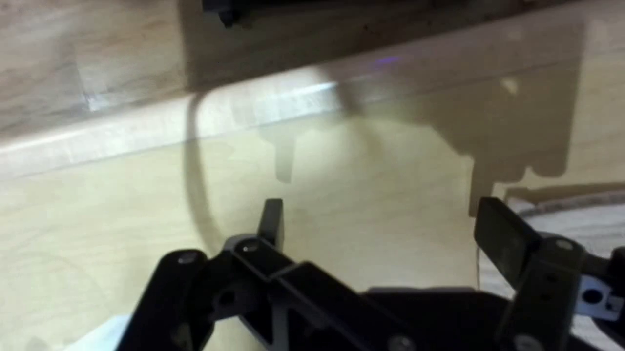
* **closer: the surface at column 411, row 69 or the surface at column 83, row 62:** surface at column 411, row 69
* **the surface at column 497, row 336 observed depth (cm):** 7.6
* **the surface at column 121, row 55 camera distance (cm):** 104.7
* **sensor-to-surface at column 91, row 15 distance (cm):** 104.7
